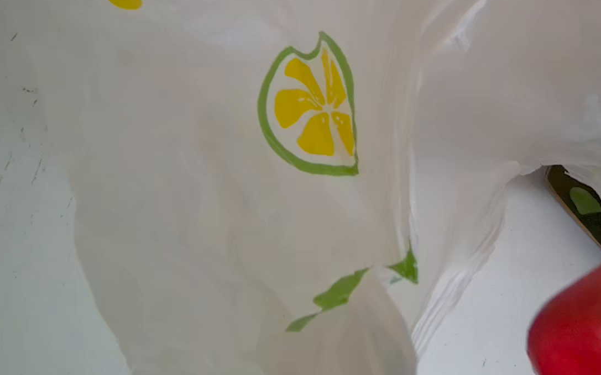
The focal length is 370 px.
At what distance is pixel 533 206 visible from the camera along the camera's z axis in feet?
1.123

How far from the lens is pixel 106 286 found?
0.987 feet

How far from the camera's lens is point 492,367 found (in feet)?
1.045

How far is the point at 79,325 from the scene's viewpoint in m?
0.307

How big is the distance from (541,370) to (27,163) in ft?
1.163

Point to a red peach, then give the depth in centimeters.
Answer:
[576, 337], 13.3 centimeters

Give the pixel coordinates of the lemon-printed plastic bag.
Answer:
(313, 49)

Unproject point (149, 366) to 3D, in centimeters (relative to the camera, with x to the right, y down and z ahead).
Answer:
(-9.7, 11.3, 29.4)

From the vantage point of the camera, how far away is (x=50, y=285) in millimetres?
310

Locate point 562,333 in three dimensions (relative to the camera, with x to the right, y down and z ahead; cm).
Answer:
(10.7, 5.7, 13.8)

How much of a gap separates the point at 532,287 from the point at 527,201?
0.079 metres

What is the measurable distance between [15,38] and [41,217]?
0.132 metres

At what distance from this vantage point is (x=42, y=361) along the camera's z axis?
303mm

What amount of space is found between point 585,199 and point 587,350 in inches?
10.48

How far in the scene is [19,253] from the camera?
31.1 centimetres

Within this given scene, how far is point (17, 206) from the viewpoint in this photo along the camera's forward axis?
0.315 meters
